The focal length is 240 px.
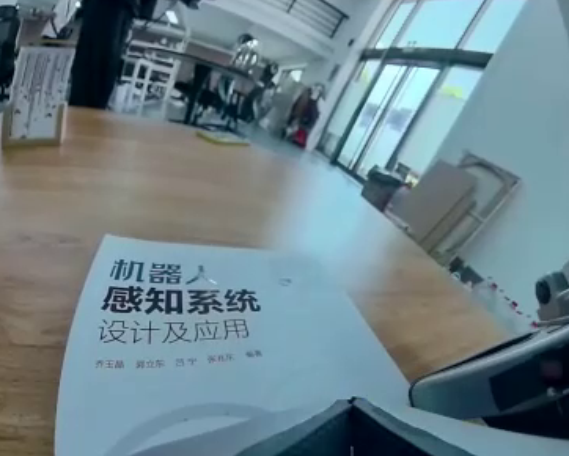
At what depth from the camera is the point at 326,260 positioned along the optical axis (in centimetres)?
27.0

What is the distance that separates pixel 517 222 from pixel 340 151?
3.591 m

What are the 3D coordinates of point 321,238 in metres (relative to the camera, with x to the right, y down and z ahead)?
(0.049, 0.013, 0.321)

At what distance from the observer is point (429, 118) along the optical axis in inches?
118.57

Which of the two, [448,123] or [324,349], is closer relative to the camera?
[324,349]

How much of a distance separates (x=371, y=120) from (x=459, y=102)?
1688mm

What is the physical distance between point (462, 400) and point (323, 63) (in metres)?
6.422

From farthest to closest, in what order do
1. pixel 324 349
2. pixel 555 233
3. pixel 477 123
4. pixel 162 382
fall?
pixel 477 123 → pixel 555 233 → pixel 324 349 → pixel 162 382

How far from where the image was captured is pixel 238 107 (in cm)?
288.7

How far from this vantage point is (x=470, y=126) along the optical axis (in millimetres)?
2203

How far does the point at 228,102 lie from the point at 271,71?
0.862m

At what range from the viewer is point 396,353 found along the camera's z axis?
163 millimetres

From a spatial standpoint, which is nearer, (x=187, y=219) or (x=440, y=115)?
(x=187, y=219)

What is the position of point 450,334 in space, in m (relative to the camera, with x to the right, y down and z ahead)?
(0.191, 0.120, 0.214)

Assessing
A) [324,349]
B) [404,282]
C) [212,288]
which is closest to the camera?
[324,349]

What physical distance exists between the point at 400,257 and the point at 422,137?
3501 mm

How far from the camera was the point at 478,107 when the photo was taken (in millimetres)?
2135

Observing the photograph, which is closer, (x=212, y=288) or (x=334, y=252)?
(x=212, y=288)

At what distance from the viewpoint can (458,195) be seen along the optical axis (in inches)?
80.95

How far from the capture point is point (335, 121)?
4984mm

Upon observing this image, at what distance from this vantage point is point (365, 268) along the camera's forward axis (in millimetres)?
288

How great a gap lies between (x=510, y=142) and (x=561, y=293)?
284.4 centimetres

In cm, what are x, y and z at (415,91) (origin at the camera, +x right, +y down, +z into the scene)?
(194.5, -230.3, 334.1)
